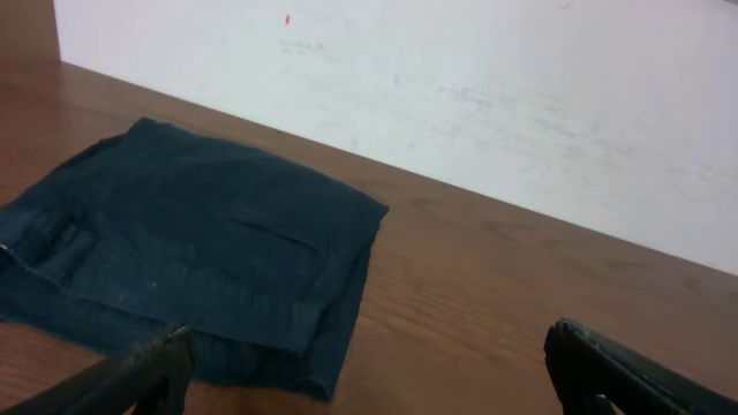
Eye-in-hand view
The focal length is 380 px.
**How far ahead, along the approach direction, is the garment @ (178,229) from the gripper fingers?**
Approx. 173 mm.

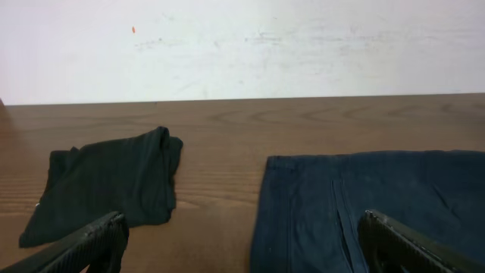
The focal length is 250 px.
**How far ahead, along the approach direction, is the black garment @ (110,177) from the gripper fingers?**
Approx. 208 mm.

